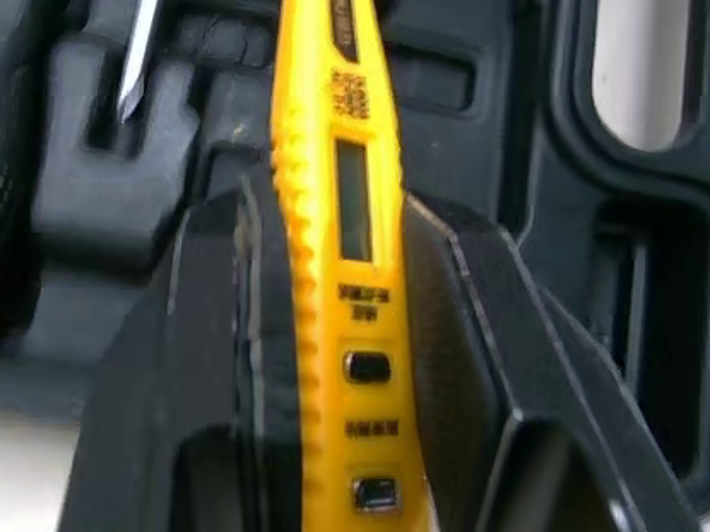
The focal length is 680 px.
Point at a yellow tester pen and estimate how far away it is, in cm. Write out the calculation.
Position in the image: (336, 125)
Edge pixels: (279, 200), (402, 191)
Span in the image = sqrt((402 - 279)**2 + (200 - 191)**2) = 123 px
Physical span ~ 1.6 cm
Depth = focal length * physical span / span in the image = 680 * 1.6 / 123 = 8.8 cm
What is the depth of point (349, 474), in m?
0.073
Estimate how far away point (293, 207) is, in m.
0.084
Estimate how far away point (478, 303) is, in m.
0.065
